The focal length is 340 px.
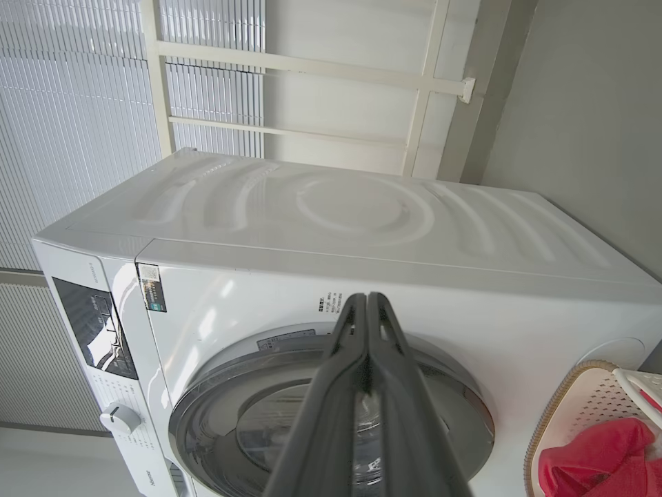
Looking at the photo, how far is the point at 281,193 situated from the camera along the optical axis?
1.929 feet

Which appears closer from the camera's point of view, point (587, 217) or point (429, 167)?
point (587, 217)

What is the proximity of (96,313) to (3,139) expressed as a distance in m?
1.34

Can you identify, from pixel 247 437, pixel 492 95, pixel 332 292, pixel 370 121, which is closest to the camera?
pixel 332 292

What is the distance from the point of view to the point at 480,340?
0.42m

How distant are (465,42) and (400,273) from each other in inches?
41.98

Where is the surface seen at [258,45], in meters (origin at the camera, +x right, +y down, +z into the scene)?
(-0.231, -0.648, 1.095)

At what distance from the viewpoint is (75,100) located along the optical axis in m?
1.21

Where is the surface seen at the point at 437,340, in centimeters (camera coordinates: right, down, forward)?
(13.4, 11.7, 41.9)

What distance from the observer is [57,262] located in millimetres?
406

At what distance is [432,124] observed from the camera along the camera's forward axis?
1154mm

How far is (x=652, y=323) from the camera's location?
0.39 metres

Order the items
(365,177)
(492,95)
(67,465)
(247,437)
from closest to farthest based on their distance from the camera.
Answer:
(247,437) < (365,177) < (492,95) < (67,465)

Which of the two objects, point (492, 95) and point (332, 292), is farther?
point (492, 95)

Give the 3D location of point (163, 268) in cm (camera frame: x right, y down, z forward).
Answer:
(-18.7, 2.3, 39.0)

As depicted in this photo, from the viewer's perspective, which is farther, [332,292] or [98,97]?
[98,97]

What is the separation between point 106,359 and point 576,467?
2.049 feet

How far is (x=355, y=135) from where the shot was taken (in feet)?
3.94

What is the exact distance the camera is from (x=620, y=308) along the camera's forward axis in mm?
381

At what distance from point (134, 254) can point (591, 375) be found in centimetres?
58.7

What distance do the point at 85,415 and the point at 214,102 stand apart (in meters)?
1.89

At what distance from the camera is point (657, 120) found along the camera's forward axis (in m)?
0.46

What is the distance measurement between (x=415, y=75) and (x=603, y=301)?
2.985 feet
